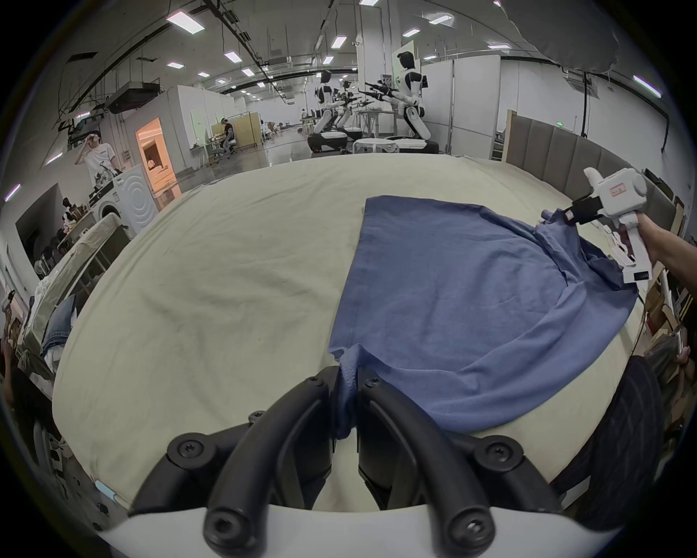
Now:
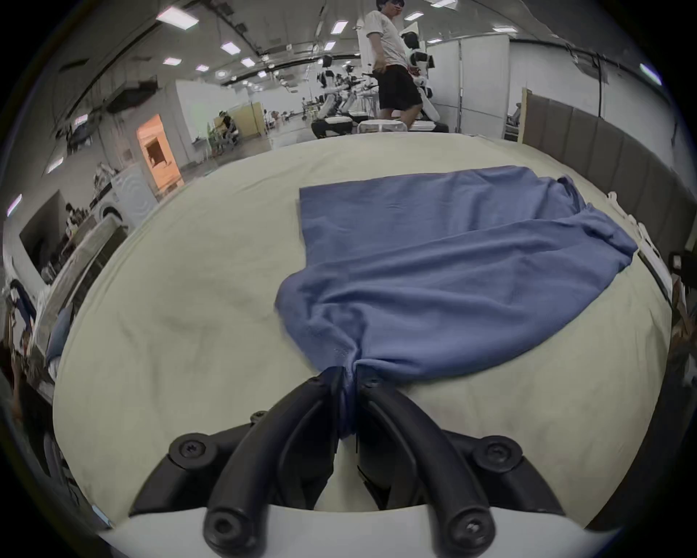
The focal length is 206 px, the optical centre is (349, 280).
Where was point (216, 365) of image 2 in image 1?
[265, 317]
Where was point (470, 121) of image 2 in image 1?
[459, 139]
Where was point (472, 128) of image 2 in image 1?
[461, 147]
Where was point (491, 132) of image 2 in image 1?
[478, 152]
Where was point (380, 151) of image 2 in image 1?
[374, 174]
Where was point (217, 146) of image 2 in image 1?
[214, 154]
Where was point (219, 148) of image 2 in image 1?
[216, 156]
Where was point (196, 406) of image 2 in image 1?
[248, 345]
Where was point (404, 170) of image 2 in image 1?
[393, 191]
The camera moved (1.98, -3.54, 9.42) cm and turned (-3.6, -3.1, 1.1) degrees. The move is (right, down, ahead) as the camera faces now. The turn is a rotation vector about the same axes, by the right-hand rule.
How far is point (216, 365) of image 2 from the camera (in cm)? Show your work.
Same point in image 1: (265, 317)
Lens distortion: too large to triangulate
Depth ≈ 12.8 cm
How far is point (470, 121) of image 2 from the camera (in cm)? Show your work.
Same point in image 1: (459, 139)
Lens distortion: too large to triangulate
Depth ≈ 214.4 cm
